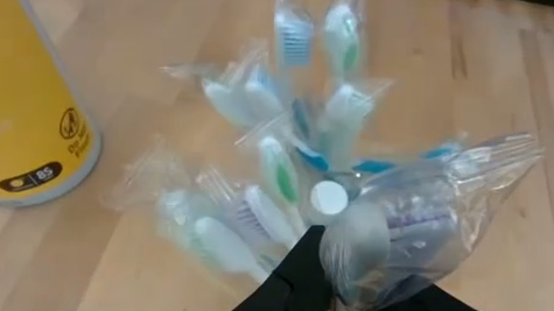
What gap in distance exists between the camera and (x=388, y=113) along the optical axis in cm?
39.3

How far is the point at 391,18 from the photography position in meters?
0.480

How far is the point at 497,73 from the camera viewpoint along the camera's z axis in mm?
440

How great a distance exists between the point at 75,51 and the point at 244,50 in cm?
17.5

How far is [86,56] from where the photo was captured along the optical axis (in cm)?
40.4

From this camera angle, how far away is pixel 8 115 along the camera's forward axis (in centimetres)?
23.8

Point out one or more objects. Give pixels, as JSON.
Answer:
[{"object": "wrapped toothbrush", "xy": [409, 220]}]

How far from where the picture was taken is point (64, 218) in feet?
1.011

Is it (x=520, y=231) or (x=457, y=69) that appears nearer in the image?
(x=520, y=231)

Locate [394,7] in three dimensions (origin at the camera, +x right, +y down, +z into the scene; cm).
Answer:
(15.3, -19.1, 49.1)

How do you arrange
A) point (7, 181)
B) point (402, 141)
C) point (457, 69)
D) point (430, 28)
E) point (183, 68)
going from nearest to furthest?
point (7, 181) < point (402, 141) < point (183, 68) < point (457, 69) < point (430, 28)

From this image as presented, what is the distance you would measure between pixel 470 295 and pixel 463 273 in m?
0.018

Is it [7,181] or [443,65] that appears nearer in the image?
[7,181]

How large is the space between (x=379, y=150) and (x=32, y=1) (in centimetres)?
41.6

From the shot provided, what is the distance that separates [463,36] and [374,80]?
0.507 ft

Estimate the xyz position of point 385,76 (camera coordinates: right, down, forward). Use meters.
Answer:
(0.122, -0.088, 0.422)

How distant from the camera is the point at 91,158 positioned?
12.83 inches

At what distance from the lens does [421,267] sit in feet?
0.225
